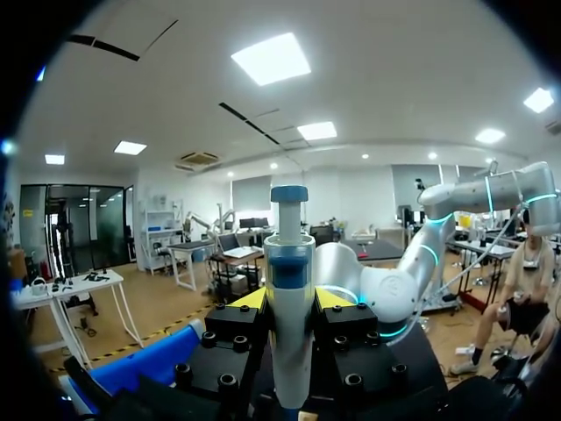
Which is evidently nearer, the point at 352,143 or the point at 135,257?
the point at 352,143

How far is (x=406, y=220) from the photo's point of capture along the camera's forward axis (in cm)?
427.9

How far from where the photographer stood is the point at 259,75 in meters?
1.422

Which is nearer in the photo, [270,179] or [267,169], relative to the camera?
[267,169]

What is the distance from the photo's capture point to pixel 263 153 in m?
4.078

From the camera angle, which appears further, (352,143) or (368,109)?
(352,143)

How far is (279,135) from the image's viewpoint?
3.135 meters

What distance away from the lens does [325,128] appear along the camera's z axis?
2.765 meters

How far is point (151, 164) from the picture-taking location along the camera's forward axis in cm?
352.3

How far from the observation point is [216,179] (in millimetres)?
5796

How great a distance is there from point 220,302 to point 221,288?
13.16 inches

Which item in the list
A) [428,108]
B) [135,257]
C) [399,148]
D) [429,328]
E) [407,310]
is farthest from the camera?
[135,257]

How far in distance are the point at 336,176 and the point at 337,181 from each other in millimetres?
160

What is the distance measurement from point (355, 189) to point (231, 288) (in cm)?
407.5

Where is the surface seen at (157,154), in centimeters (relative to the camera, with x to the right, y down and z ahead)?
(-281.6, -137.8, 306.9)

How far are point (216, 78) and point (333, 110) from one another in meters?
1.625

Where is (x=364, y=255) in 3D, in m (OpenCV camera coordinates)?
(0.752, 0.365, 1.739)

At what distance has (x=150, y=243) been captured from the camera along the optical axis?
3467mm

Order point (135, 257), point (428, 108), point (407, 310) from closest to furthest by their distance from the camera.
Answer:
point (407, 310)
point (428, 108)
point (135, 257)

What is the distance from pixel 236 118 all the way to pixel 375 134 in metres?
2.496

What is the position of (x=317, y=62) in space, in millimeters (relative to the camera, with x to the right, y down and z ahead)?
(278, -1526, 1320)

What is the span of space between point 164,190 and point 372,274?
5286 millimetres

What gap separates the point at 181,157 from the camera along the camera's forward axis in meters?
3.562
